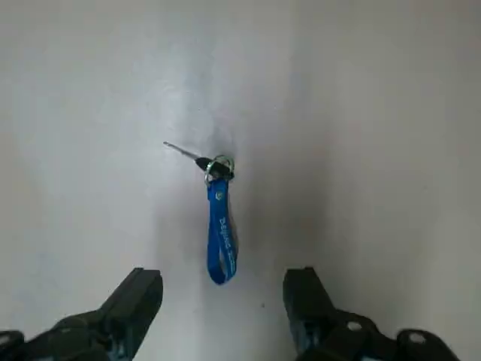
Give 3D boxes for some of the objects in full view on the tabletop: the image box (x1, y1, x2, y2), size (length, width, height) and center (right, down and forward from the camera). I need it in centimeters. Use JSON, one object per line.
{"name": "key with blue lanyard", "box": [164, 141, 237, 285], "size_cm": [12.9, 4.8, 1.8], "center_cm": [-2.0, 2.4, 25.3]}

